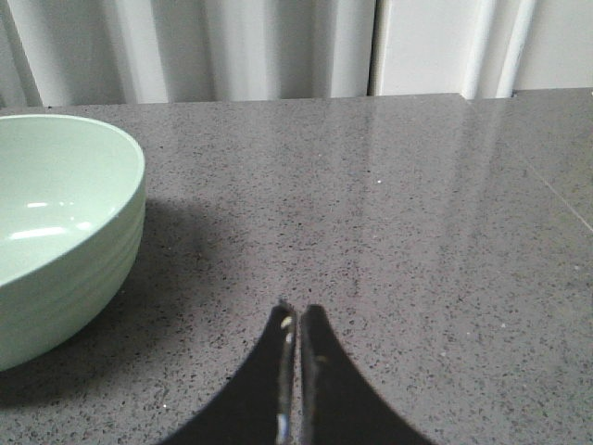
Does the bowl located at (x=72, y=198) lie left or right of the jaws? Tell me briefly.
Left, as far as I can tell.

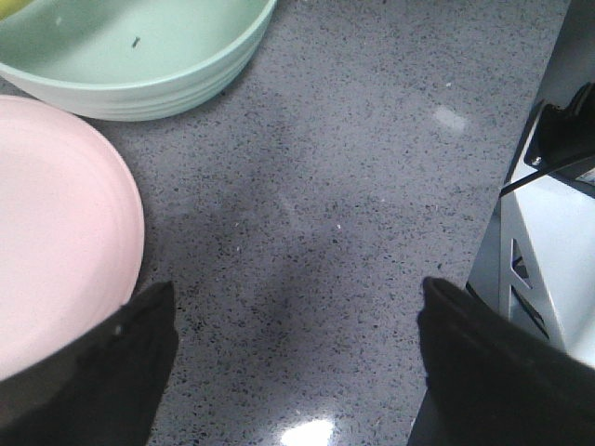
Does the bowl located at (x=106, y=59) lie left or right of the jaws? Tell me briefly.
Left, as far as I can tell.

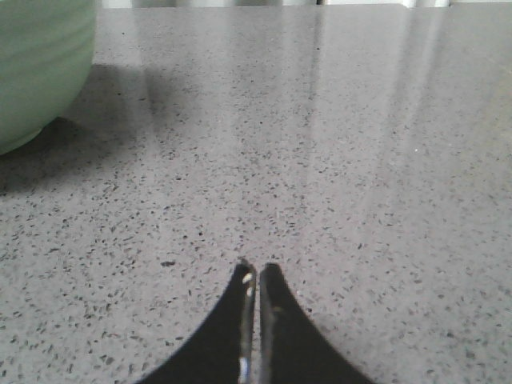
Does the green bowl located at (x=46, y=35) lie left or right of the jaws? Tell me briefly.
Left, as far as I can tell.

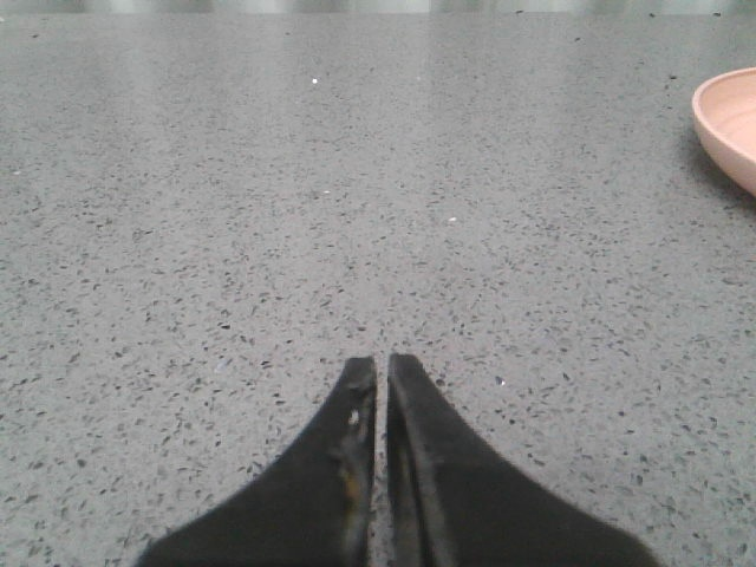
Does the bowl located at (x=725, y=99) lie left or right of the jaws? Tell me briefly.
Right, as far as I can tell.

